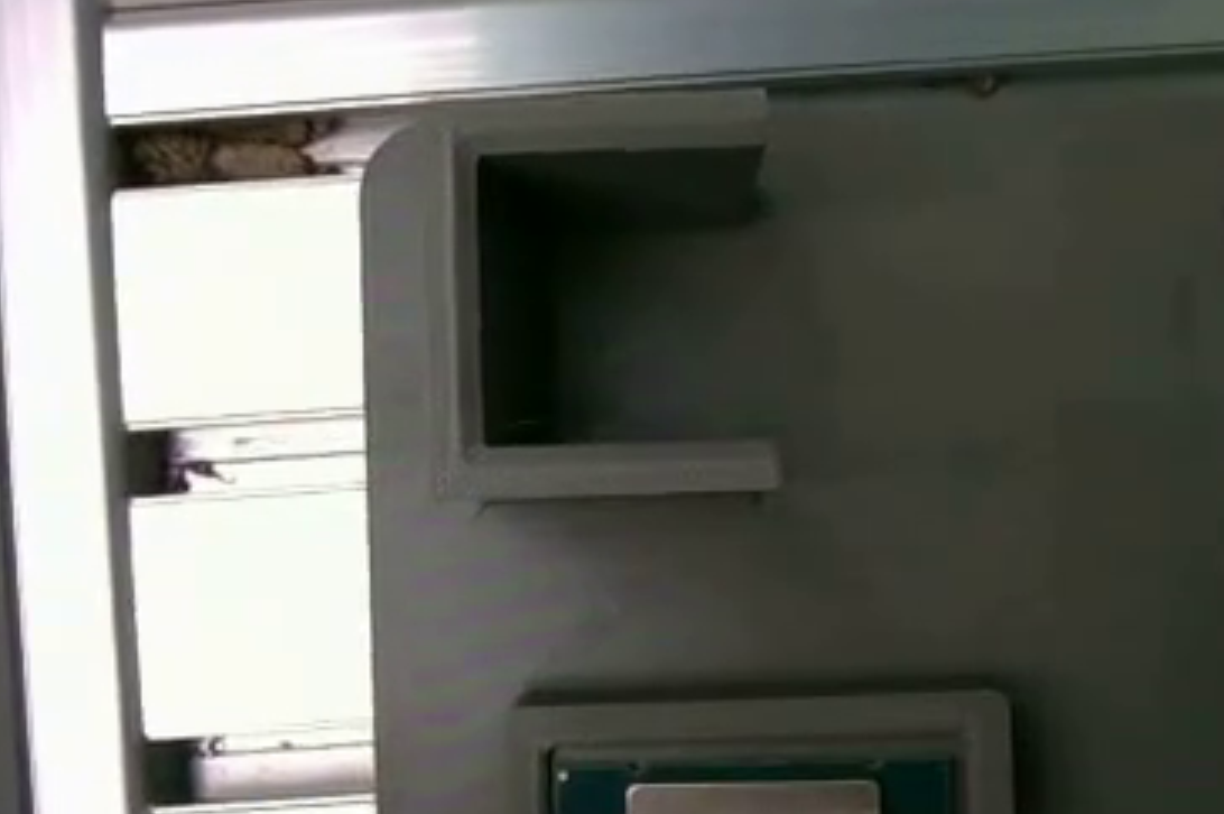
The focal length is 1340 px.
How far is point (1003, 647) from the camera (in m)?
0.165
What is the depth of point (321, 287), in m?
0.172
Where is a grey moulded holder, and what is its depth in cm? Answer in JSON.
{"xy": [532, 200], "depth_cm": 14.7}
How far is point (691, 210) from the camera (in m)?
0.155
